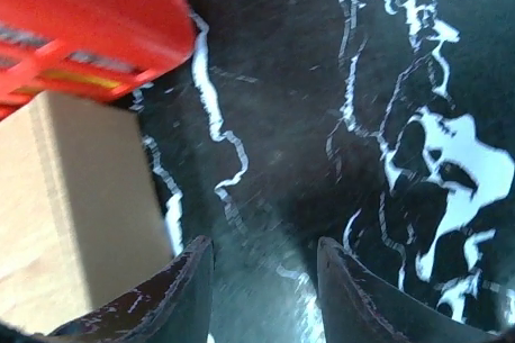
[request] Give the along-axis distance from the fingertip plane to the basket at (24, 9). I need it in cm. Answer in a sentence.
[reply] Only counting the approach direction, the basket at (24, 9) is forward of the fingertip plane by 2 centimeters.
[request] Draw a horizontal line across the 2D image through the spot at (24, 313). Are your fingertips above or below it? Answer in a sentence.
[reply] The fingertips appear above the spot at (24, 313) in the 2D image.
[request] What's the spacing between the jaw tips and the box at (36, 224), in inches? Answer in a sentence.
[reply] Right now, the box at (36, 224) is 3 inches from the gripper tips.
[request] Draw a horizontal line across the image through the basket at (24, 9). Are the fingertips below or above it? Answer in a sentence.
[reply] The fingertips appear below the basket at (24, 9) in the image.
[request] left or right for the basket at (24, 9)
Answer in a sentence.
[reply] With the gripper as reference, the basket at (24, 9) sits to the left.
